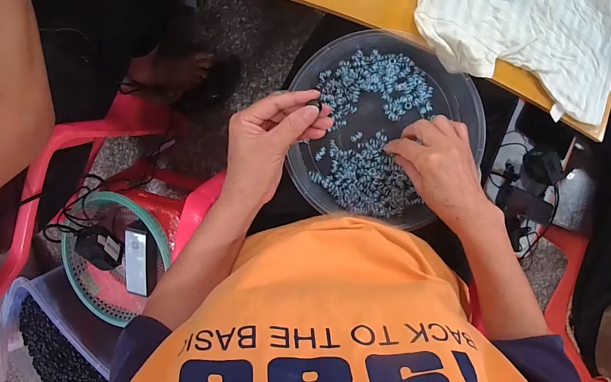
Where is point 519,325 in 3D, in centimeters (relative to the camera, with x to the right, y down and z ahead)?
(23.7, 15.9, 33.6)

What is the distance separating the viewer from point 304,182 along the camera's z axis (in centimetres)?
42.9

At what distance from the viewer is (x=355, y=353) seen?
0.224m

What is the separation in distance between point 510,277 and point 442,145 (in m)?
0.169

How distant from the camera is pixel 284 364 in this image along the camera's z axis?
217 mm

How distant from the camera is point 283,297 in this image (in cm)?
27.5

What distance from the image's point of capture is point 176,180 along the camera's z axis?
2.988 ft

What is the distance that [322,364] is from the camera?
0.217 meters

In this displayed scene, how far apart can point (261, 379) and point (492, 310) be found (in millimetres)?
288

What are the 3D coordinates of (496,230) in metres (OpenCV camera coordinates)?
(0.205, 0.044, 0.346)

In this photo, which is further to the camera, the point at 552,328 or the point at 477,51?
the point at 552,328

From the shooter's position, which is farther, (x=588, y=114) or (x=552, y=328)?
(x=552, y=328)

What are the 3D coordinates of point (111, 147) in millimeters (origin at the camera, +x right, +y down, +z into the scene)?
(-556, -117, 899)

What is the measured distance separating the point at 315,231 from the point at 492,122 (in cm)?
51.5

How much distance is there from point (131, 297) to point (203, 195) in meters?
0.397

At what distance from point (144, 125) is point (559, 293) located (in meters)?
1.016

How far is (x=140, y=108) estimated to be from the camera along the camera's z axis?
720mm

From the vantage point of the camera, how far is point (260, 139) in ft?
1.097

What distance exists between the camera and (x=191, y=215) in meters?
0.410

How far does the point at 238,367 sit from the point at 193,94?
0.760 metres
